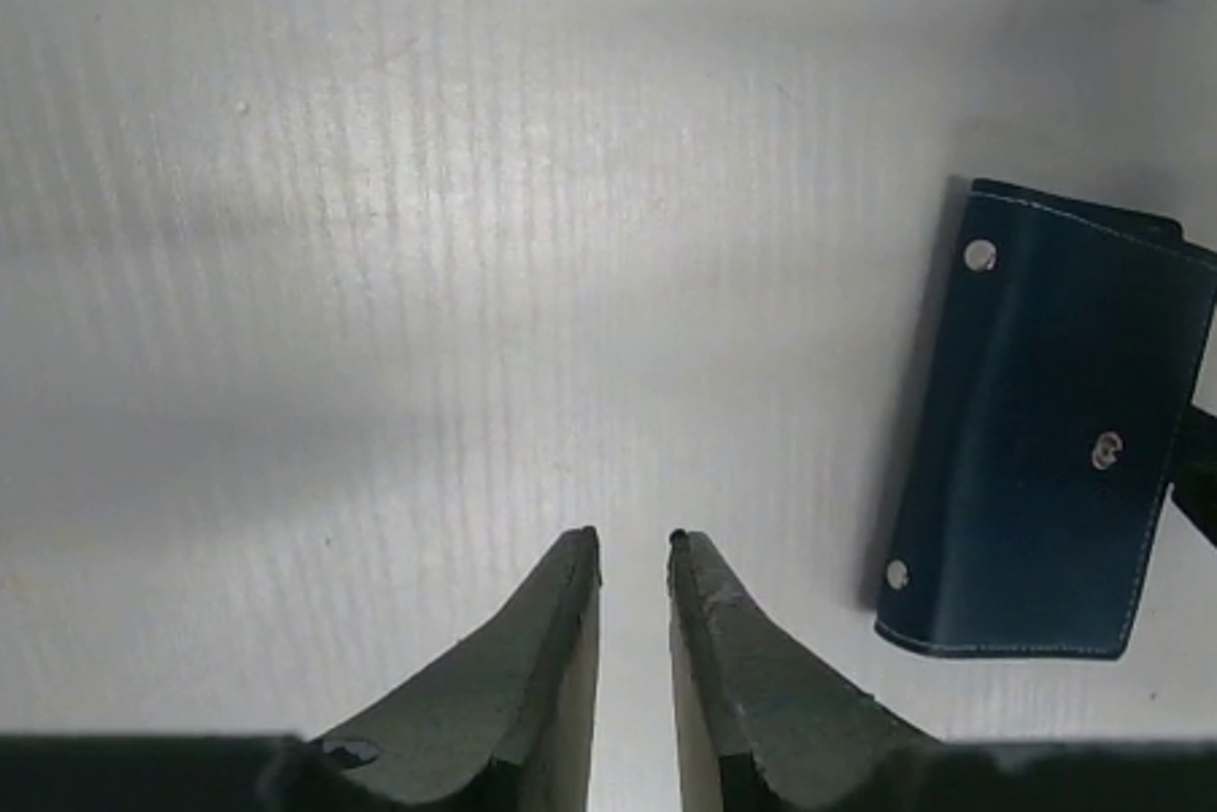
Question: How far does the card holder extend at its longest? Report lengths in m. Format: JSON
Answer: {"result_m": 0.105}

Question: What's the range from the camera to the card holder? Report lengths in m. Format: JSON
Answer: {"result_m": 0.237}

